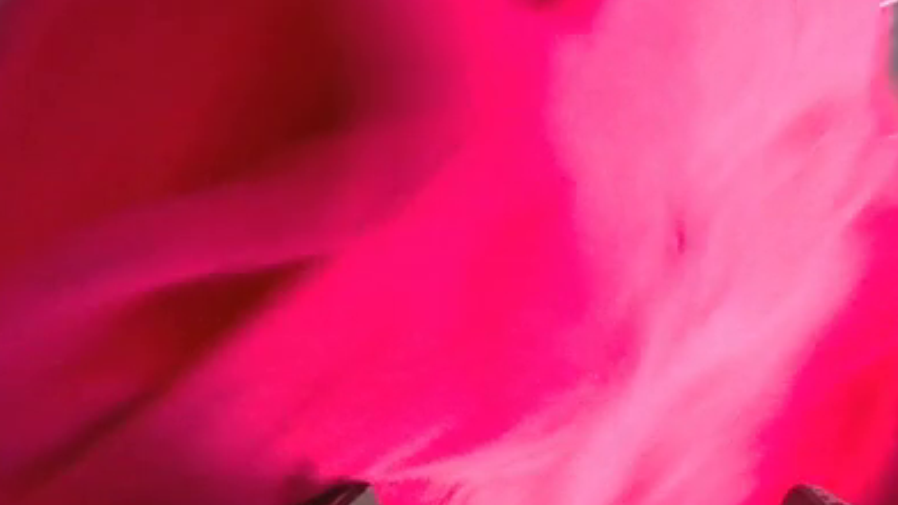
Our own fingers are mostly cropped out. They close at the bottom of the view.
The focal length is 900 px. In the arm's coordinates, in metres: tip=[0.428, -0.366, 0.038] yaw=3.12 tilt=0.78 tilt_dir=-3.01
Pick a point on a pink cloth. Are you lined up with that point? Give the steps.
Pink cloth: pixel (462, 164)
Going straight down, the gripper lands at: (527, 455)
Gap right in the picture ≈ -0.006 m
Gap up in the picture ≈ 0.058 m
Picture right, in the arm's axes = (cos(yaw), sin(yaw)) = (cos(3.12), sin(3.12)) = (-1.000, 0.022)
Picture up, in the arm's axes = (-sin(yaw), cos(yaw)) = (-0.022, -1.000)
Move = gap right * picture right + gap up * picture up = -0.006 * (-1.000, 0.022) + 0.058 * (-0.022, -1.000) = (0.005, -0.058) m
Target = tip + move = (0.428, -0.366) + (0.005, -0.058) = (0.433, -0.424) m
Distance to move = sqrt(0.005^2 + (-0.058)^2) = 0.058 m
Lined up (within 0.02 m)? 0.058 >= 0.02, so no
